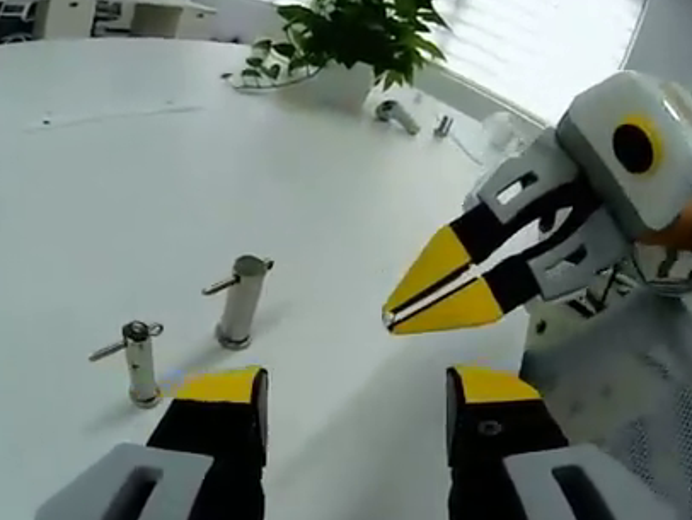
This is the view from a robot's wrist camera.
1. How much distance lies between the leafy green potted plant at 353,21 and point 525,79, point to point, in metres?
Estimated: 1.848 m.
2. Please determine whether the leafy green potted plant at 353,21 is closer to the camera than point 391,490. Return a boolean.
false
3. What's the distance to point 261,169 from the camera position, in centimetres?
I'd estimate 43.3 cm.
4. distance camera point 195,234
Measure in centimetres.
Roughly 29.6 cm from the viewpoint.
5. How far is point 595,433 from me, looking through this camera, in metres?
Somewhere near 0.216 m.
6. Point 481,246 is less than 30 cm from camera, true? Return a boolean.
true
